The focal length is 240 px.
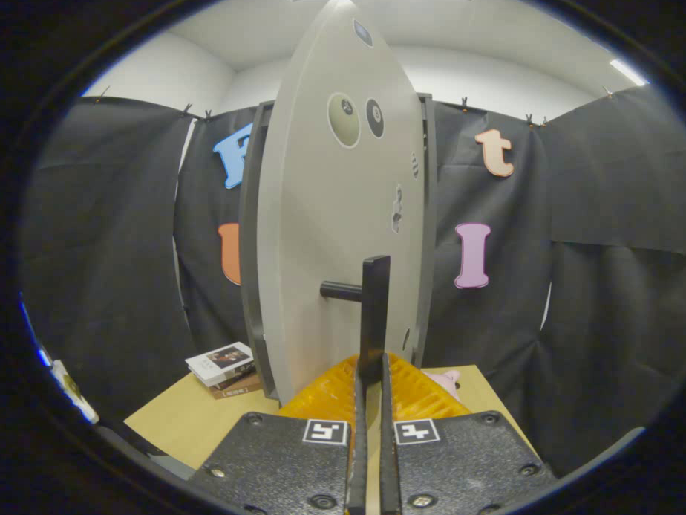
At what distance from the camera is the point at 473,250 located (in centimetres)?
91.2

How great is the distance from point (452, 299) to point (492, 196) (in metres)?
0.55

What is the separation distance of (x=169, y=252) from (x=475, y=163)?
58.46 inches

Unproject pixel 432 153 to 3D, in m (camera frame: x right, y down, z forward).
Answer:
(0.163, -0.229, 0.400)

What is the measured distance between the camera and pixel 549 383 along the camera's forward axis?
69.6 cm

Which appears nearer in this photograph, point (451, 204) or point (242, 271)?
point (242, 271)

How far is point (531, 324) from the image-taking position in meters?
0.90

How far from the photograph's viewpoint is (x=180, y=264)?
103.4 cm

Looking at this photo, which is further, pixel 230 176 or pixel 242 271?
pixel 230 176

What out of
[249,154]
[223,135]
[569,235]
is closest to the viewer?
[249,154]

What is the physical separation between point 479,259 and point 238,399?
110.9 centimetres

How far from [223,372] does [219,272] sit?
0.55m

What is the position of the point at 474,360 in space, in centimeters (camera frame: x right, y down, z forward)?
(63.4, 58.1, 96.4)

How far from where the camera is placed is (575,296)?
68.8 cm

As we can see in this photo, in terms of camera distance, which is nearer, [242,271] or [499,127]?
[242,271]

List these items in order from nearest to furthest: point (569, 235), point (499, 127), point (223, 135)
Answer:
point (569, 235) < point (499, 127) < point (223, 135)

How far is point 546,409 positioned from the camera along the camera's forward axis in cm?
63.5

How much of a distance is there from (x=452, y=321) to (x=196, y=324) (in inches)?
49.21

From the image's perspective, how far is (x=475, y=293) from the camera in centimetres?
93.1

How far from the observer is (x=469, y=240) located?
91.0 centimetres

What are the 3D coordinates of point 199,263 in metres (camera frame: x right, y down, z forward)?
(-0.693, 0.024, 1.025)

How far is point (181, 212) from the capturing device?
101.8 centimetres

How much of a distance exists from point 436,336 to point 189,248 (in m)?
1.25
